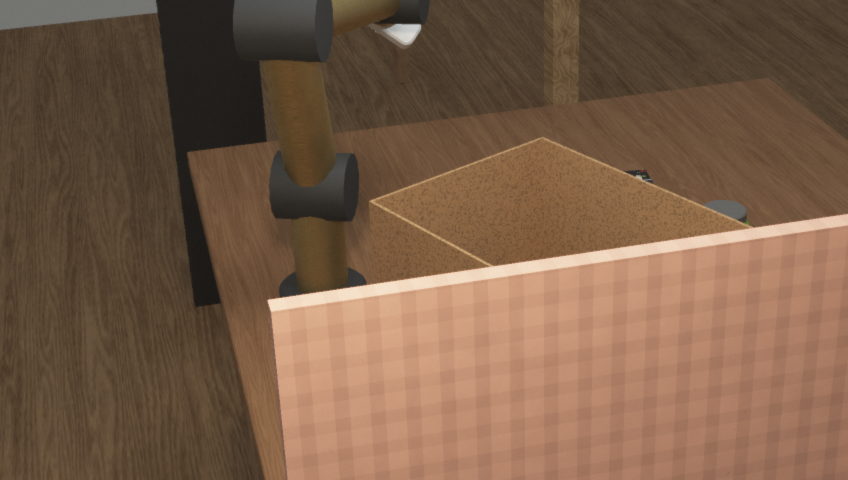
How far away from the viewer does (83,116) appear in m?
5.253

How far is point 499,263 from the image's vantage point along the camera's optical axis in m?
2.082

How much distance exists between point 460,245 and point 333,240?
174 millimetres

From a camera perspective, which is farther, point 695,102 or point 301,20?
point 695,102

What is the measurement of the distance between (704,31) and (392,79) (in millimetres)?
1279

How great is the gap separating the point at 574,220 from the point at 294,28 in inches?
20.00

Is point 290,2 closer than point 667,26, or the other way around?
point 290,2

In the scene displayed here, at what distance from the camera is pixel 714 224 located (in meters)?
1.833

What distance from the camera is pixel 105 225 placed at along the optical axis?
4.469m

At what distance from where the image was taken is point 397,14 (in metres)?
2.073

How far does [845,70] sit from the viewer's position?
5.367m

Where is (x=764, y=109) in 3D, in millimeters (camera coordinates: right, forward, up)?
(616, 2677, 236)

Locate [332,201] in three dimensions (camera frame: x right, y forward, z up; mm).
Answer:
(-122, 1969, 51)

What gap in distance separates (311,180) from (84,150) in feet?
10.461

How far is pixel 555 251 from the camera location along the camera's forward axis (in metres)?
2.106

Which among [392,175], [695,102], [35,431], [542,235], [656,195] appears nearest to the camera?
[656,195]

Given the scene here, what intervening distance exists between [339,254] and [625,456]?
774 millimetres

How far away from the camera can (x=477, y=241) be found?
6.689 ft

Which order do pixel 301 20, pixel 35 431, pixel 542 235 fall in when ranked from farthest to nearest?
pixel 35 431 → pixel 542 235 → pixel 301 20

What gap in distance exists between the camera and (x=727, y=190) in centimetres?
238.5

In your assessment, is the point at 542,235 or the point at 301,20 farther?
the point at 542,235

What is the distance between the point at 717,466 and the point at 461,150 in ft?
4.128

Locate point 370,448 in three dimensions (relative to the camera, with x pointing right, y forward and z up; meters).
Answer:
(-0.046, 1.280, -0.180)
